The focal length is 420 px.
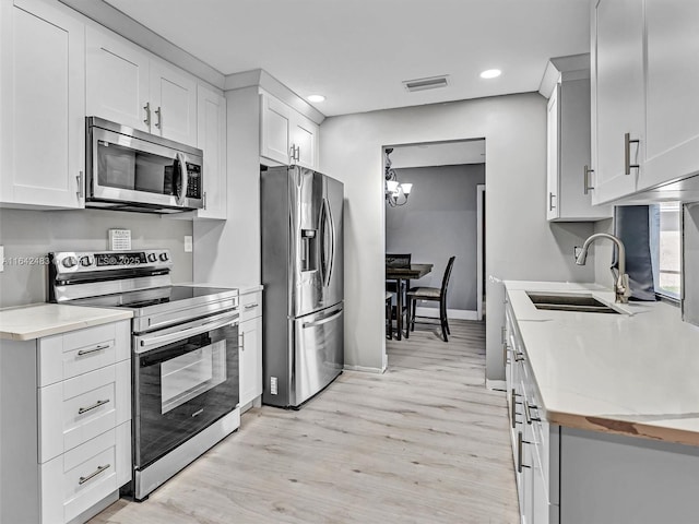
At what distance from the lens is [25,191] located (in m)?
1.84

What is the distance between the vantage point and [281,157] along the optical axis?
11.1 ft

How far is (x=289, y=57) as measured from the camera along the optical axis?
9.27 ft

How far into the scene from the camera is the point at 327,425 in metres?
2.83

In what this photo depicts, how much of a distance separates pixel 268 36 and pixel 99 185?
1.32 m

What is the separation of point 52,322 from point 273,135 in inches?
82.4

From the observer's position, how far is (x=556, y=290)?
2.76m

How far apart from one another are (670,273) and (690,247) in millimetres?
577

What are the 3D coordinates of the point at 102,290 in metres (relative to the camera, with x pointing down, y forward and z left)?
(0.17, 2.42, 1.44)

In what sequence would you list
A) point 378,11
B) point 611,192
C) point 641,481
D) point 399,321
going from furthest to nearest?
point 399,321
point 378,11
point 611,192
point 641,481

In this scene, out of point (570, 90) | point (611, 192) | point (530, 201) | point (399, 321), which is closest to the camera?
point (611, 192)

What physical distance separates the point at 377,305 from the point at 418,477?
1917 mm

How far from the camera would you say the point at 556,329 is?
1.58 m

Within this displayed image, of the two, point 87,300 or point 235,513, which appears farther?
point 87,300

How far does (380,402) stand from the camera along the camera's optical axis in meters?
3.23

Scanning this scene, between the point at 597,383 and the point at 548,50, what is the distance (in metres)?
2.49

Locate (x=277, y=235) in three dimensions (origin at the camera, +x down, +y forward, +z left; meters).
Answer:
(-0.20, 3.07, 0.53)

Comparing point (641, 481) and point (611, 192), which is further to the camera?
point (611, 192)

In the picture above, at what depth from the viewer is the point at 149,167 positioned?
242 centimetres

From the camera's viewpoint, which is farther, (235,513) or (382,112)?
(382,112)

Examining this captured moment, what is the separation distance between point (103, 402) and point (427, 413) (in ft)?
6.86

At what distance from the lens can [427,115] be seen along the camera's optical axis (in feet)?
12.2

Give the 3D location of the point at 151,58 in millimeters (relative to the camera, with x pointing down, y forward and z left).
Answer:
(-1226, 2510, 1193)
